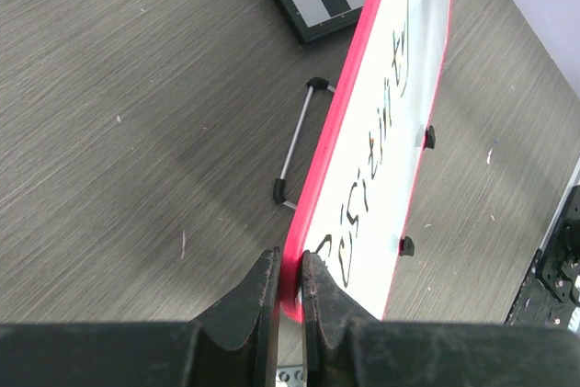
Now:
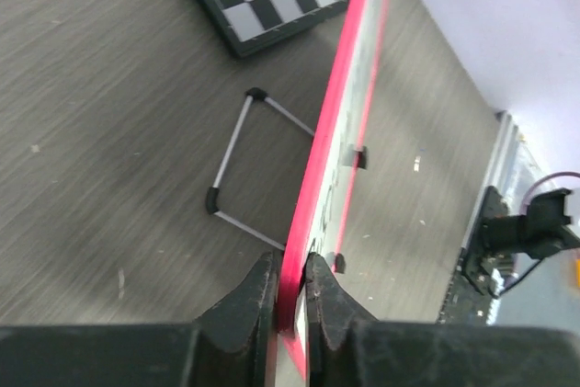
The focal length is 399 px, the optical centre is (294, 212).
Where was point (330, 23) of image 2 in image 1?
hidden
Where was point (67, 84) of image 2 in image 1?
[148, 64]
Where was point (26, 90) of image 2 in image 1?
[114, 68]
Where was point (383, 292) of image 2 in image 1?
[444, 285]
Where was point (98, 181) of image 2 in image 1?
[169, 151]
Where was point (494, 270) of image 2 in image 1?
[578, 277]
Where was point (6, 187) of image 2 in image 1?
[93, 150]
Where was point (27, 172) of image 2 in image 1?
[110, 139]
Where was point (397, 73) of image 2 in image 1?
[471, 61]
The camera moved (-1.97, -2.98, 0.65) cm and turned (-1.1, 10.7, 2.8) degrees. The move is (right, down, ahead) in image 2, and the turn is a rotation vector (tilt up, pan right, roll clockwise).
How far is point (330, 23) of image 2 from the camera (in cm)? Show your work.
In image 1: hidden, so can't triangulate
Estimated depth: about 53.4 cm
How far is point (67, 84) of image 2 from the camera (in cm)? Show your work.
In image 1: (148, 64)
Lens distortion: small
Corrected for the turn = (148, 64) rotated by (1.1, -10.7, -2.8) degrees = (46, 51)
Disparity in y = 51 - 84 = -33 px
Pixels from centre = 51 - 212 = -161 px
Depth = (focal length * move down - pixels from centre * move ahead) / disparity = (399 * (-2.98) - (-161) * 0.65) / (-33) = (-1189.02 - (-104.65)) / (-33) = -1084.37 / (-33) = 32.9 cm
